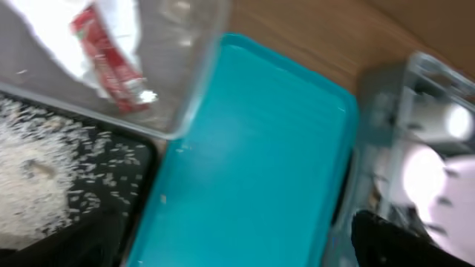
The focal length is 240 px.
In my own camera frame, to point at the blurred white napkin seen at column 128, row 24 I have to go up.
The arm's lateral step to align the jaws with the blurred white napkin seen at column 128, row 24 is 14.7 cm left.
The off-center distance of the red-and-white sauce packet seen at column 107, row 63 from the gripper centerline is 15.3 cm left.
With respect to the fingers, the large teal tray seen at column 252, row 163 is located on the right.
Moving straight along its axis, the tool tip reaches the level of the blurred white napkin seen at column 128, row 24 after 27.9 cm.
The forward offset of the red-and-white sauce packet seen at column 107, row 63 from the gripper's fingertips along the approach axis is 21.8 cm.
